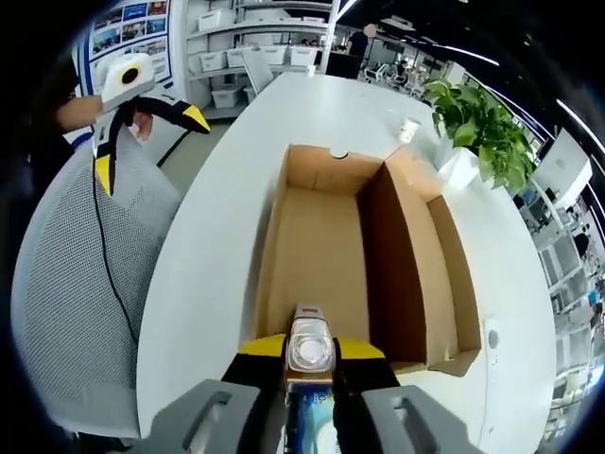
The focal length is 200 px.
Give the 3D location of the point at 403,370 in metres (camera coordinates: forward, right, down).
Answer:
(0.133, 0.078, 0.108)

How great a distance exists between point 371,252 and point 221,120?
8.300 ft

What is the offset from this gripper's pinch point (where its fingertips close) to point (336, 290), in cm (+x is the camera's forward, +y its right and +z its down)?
(13.0, 2.1, 0.6)

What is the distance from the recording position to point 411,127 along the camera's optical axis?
0.488 m

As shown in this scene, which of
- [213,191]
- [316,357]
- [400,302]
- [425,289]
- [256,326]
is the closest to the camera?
[316,357]

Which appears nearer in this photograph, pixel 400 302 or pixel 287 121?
pixel 400 302

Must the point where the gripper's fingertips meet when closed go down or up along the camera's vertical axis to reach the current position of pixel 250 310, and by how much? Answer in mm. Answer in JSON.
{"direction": "down", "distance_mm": 26}

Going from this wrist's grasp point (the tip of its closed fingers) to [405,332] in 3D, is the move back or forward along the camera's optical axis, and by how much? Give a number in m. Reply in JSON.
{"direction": "forward", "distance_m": 0.052}

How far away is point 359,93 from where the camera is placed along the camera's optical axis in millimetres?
832

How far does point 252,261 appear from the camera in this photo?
0.264m

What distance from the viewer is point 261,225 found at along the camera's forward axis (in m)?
0.296

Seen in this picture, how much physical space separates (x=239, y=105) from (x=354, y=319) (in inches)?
102.71

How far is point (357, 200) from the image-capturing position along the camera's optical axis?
0.348 meters

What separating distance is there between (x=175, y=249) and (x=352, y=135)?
0.509 metres

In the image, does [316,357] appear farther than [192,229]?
No

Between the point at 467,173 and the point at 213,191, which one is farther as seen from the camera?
the point at 467,173

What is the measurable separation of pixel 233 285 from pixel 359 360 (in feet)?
0.666

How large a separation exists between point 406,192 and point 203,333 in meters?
0.348

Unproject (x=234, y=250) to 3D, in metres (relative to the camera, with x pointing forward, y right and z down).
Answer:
(0.269, -0.109, 0.008)

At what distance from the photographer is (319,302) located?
246 mm

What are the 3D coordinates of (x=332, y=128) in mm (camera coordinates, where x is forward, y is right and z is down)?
(504, 60, -336)

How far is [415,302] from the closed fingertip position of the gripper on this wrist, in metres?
0.107

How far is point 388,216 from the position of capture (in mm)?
259

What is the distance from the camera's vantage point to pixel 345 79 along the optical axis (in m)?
1.023

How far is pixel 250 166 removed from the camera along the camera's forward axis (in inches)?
14.39

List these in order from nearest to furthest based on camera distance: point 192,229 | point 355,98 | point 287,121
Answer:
point 192,229 → point 287,121 → point 355,98

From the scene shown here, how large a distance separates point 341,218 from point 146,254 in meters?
0.330
